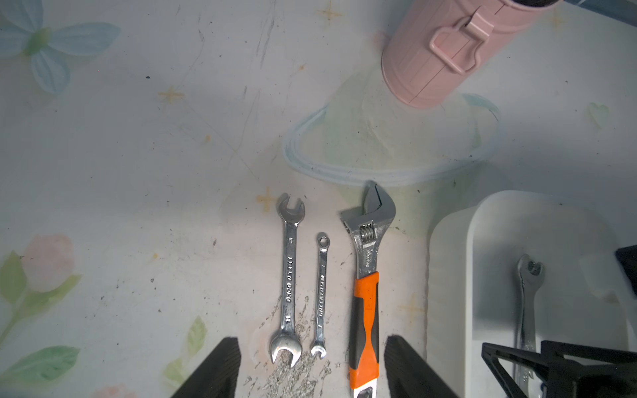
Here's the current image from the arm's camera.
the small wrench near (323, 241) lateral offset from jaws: Right by 0.011 m.
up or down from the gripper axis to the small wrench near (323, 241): Down.
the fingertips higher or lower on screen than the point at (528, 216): Lower.
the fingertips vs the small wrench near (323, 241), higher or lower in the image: Lower.
